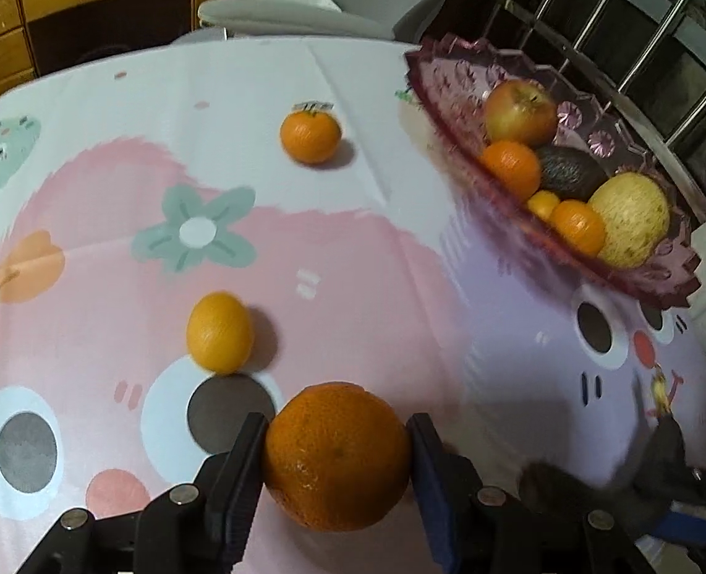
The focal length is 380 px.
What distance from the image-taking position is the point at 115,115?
9.40 inches

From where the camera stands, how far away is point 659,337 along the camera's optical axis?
25.7 centimetres

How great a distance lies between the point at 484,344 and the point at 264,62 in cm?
30.6

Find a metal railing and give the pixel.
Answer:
[667, 24]

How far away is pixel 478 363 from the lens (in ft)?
0.656

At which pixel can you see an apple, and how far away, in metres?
(520, 110), 0.253 metres

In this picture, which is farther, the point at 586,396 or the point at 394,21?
the point at 394,21

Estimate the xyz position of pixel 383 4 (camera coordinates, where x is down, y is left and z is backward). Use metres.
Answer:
(-0.483, -0.059, -0.516)

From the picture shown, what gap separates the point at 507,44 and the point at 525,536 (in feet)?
2.702

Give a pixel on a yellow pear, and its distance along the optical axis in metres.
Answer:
(630,217), 0.199 metres

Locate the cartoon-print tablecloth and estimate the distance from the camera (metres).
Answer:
[366,254], 0.218 metres

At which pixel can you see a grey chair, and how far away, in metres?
(272, 8), 0.339 metres

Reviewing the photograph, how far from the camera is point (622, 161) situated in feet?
0.965

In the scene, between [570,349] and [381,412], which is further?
[570,349]

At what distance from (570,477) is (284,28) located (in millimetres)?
475

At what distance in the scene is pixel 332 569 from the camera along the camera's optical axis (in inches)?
5.23

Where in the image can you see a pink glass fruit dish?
[449,106]

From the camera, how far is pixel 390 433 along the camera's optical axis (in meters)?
0.104

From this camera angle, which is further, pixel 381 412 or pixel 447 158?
pixel 447 158

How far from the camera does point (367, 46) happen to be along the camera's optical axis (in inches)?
14.42

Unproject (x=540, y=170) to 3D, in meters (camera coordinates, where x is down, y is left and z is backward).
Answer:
(-0.084, -0.130, -0.235)

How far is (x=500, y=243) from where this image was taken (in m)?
0.251

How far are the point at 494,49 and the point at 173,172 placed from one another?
29.8 centimetres
